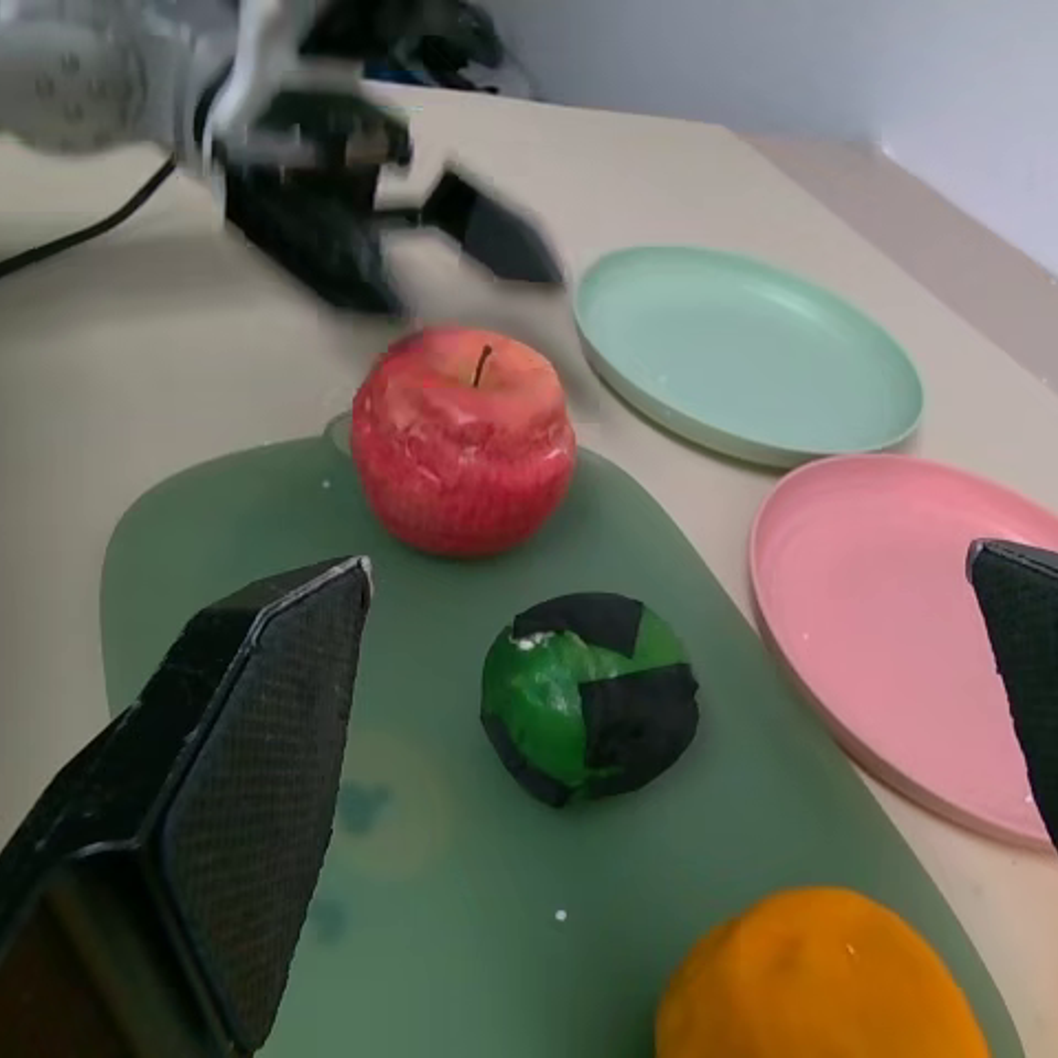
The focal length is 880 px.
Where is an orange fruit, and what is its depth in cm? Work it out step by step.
Pixel: (821, 979)
Endpoints: (675, 972), (948, 972)
Span in the image = 948 - 675 = 273 px
Actual span ≈ 6.1 cm
Depth = focal length * actual span / span in the image = 880 * 6.1 / 273 = 19.7 cm
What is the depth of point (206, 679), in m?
0.067
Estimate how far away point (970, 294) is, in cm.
66.6
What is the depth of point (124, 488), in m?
0.307
